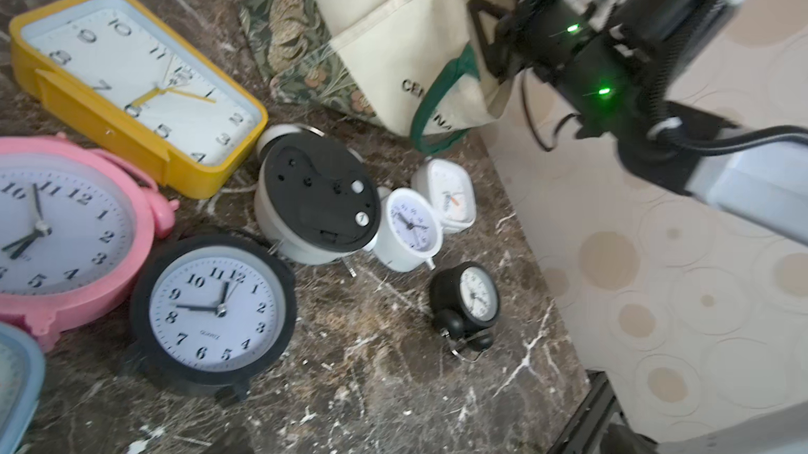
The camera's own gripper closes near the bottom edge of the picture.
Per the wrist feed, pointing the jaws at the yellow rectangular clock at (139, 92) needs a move up.
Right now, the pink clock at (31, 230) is 27 centimeters from the gripper tips.
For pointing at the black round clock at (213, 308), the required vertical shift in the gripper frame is down.
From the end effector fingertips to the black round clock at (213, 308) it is 22 centimeters.
